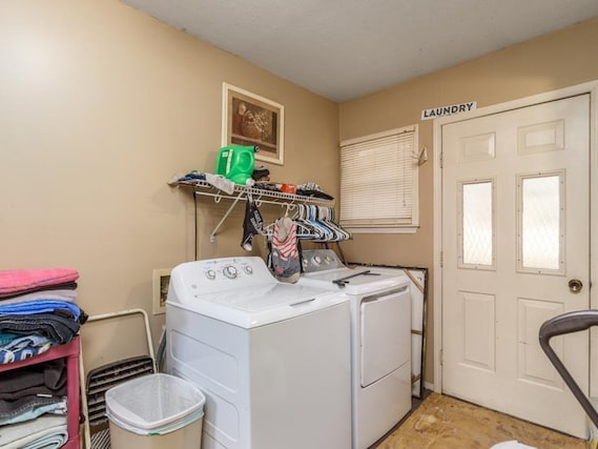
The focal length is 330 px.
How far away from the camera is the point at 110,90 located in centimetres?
174

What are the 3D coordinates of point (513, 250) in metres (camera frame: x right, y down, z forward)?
(1.44, 0.18, 2.29)

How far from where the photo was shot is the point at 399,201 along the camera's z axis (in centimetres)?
281

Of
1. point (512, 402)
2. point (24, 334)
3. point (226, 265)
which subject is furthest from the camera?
point (512, 402)

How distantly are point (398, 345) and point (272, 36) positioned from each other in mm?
2149

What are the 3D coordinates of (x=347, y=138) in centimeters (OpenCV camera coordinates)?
(46, -82, 318)

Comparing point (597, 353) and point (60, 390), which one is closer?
point (60, 390)

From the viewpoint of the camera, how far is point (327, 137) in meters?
3.13

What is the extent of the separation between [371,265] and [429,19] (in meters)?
1.82

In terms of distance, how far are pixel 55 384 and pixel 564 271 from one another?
2759 millimetres

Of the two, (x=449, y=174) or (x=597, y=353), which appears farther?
(x=449, y=174)

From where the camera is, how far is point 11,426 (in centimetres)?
119

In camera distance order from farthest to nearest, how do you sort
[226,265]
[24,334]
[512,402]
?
[512,402], [226,265], [24,334]

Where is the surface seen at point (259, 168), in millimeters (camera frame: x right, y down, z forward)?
(-266, -367, 2167)

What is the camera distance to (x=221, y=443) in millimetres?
1427

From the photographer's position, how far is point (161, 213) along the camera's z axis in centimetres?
195

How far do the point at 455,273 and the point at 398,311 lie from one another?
2.20 feet

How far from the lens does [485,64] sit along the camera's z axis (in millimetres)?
2398

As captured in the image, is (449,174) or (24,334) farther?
(449,174)

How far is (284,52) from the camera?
7.55ft

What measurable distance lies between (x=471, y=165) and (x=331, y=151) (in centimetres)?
121

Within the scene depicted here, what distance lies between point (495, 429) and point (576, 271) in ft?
3.61

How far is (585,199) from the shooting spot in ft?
6.68
